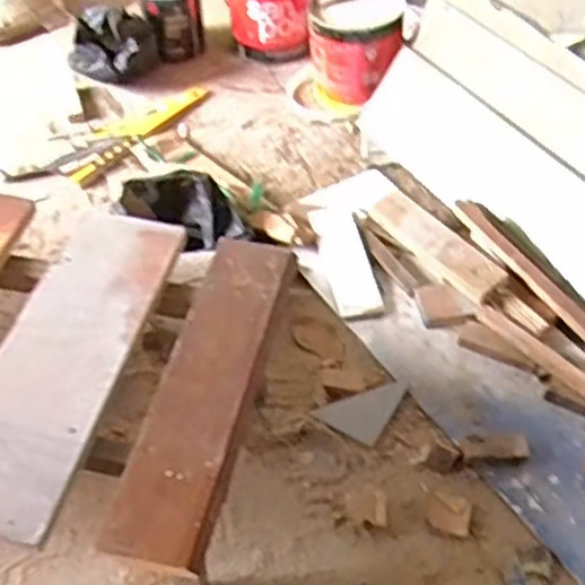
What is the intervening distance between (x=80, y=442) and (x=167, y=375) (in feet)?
0.321

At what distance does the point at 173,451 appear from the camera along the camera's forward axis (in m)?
0.676

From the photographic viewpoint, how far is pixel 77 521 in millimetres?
865

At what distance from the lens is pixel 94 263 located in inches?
31.52

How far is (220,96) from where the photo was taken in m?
1.388

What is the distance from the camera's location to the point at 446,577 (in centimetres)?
81.8

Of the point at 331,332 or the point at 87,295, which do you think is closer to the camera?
the point at 87,295

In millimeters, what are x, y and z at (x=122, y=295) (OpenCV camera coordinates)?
(-163, 3, 779)

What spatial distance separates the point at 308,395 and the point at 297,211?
0.302 meters

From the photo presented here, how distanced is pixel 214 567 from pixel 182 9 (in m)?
0.952

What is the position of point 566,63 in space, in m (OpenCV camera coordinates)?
(0.360, -0.300, 1.058)

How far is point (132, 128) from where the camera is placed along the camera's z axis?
1308 mm

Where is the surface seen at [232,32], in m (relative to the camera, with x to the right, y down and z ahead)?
(-0.106, -0.458, 1.449)

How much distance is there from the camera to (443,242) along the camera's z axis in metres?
1.055

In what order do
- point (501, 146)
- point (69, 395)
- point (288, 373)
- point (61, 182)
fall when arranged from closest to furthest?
point (69, 395) → point (288, 373) → point (501, 146) → point (61, 182)

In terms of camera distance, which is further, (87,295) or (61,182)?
(61,182)

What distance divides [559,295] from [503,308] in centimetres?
7.2

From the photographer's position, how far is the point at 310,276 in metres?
1.089

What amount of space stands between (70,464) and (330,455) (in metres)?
0.342

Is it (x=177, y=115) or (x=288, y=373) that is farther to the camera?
(x=177, y=115)

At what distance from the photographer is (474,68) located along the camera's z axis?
3.844 ft

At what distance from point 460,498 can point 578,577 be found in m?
0.145

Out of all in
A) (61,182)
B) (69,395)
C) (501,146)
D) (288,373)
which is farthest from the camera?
(61,182)
